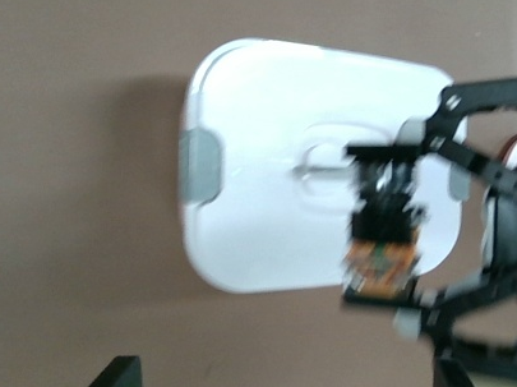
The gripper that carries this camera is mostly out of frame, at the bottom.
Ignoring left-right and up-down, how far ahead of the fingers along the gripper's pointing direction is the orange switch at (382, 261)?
8.2 cm.
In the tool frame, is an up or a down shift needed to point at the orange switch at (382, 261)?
Up.
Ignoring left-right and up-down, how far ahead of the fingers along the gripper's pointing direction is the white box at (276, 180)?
31.6 cm.
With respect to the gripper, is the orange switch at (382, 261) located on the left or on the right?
Right.
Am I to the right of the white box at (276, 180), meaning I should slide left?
Yes.
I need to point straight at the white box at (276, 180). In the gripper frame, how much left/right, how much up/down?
Left 3.0 cm, up 5.2 cm.
